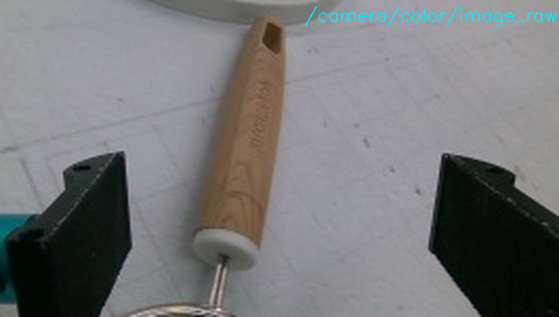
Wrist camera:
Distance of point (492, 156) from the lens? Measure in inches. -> Approximately 9.5 inches.
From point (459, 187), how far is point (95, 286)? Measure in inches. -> Approximately 2.9 inches.
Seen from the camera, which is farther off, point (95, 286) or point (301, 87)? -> Point (301, 87).
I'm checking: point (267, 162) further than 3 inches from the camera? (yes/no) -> Yes.
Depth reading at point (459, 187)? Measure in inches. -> Approximately 3.8 inches.
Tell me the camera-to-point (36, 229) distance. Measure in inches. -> Approximately 2.5 inches.
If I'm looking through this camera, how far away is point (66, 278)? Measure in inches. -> Approximately 2.6 inches.
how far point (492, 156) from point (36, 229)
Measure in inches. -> Approximately 9.0 inches.
